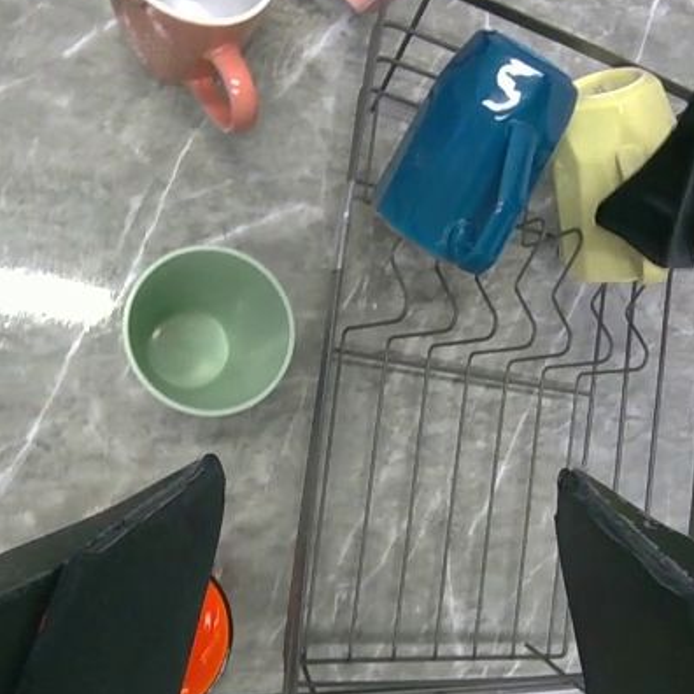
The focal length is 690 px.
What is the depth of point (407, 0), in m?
0.475
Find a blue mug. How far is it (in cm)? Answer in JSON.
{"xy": [479, 144], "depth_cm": 35.1}
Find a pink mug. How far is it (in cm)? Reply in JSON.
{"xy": [370, 0], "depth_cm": 38.7}
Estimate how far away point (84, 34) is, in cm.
39.0
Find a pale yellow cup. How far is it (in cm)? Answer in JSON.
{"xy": [623, 121], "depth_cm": 38.2}
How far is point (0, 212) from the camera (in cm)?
37.1
